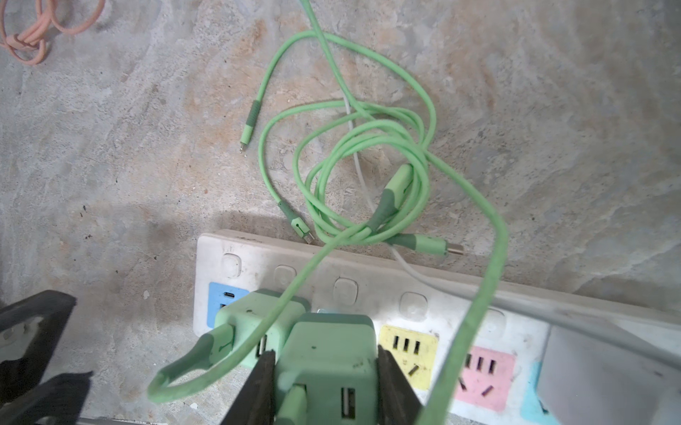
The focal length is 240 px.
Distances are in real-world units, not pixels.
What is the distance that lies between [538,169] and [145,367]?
1.210ft

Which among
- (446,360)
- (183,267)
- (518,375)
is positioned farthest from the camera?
(183,267)

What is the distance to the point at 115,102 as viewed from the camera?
0.22 m

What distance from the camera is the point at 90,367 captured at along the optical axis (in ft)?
0.85

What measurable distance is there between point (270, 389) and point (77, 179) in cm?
29.5

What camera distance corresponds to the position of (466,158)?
0.16 metres

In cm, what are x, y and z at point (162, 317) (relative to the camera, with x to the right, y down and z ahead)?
(-15.8, 8.0, 22.9)

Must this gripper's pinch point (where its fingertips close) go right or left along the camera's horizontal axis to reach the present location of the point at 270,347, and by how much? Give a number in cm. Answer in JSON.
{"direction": "left", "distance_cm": 2.7}

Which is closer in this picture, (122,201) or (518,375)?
(518,375)

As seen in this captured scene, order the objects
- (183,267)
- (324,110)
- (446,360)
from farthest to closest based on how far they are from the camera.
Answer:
1. (183,267)
2. (324,110)
3. (446,360)

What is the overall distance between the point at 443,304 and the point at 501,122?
114 mm

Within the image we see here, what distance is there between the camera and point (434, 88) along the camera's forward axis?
158 mm

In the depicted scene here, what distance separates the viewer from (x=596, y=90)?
139mm

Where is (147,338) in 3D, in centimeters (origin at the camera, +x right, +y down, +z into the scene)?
(-17.8, 10.1, 23.6)

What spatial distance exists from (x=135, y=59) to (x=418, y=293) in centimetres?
29.0

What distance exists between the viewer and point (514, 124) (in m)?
0.15

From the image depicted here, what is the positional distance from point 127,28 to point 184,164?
12.1 centimetres

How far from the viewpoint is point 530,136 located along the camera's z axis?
0.15m

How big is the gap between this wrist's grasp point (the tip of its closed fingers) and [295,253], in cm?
7.6

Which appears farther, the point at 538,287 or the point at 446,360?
the point at 538,287

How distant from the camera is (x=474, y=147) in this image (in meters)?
0.16

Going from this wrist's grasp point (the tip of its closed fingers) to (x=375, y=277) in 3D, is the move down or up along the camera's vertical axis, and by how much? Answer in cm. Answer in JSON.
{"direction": "up", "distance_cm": 2.2}

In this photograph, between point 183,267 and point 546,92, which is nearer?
point 546,92

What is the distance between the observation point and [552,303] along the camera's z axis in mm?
131

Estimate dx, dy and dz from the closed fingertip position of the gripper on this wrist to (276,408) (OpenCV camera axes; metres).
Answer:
(-0.016, 0.006, -0.015)

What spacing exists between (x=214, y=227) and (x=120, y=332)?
0.15 m

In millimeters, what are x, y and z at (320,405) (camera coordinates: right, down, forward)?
(-2, 53, 76)
